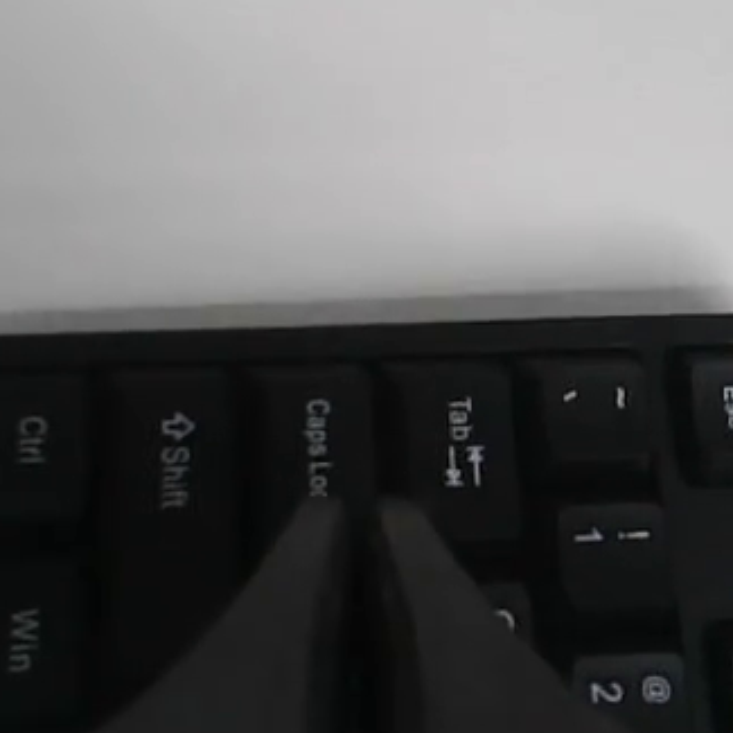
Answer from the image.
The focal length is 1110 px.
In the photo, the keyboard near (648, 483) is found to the right of the gripper.
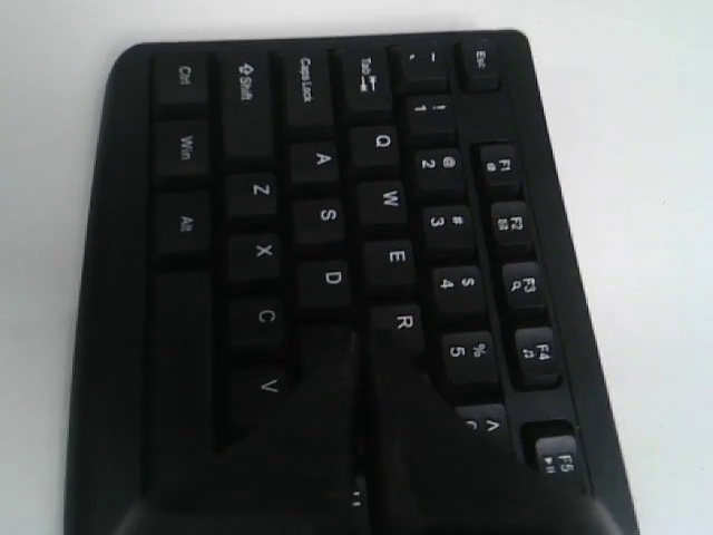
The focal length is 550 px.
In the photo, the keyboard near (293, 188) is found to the left of the gripper.
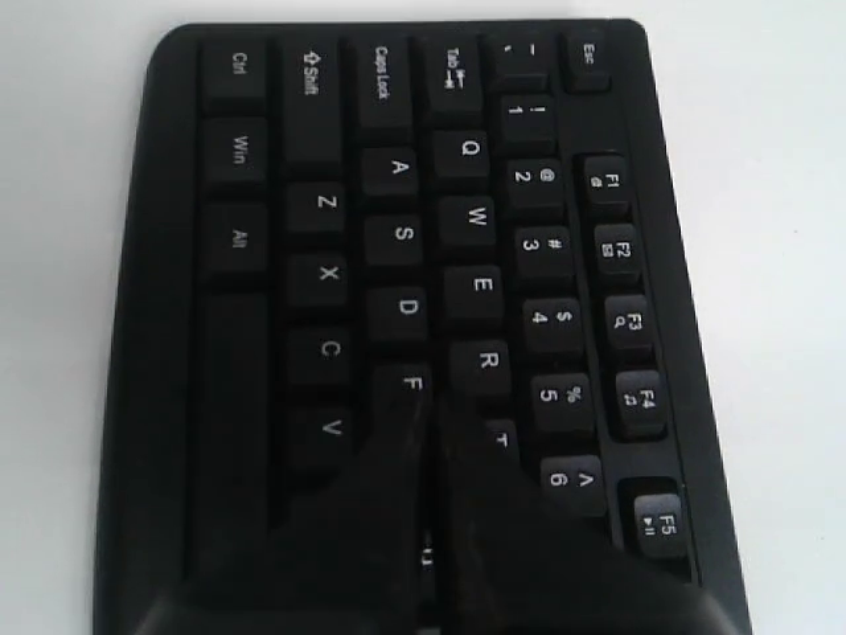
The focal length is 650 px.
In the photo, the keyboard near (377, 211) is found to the left of the gripper.
